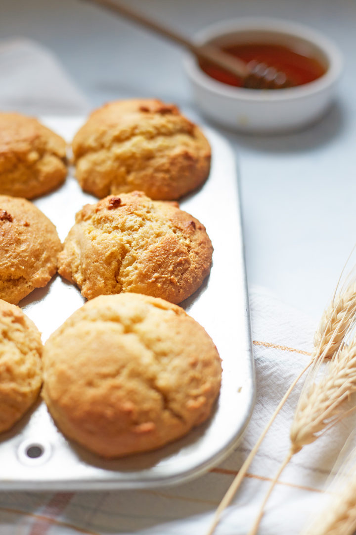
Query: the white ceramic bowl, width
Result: 3.9 in.
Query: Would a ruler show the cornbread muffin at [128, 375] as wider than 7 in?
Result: No.
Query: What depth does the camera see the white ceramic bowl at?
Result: 19.3 in.
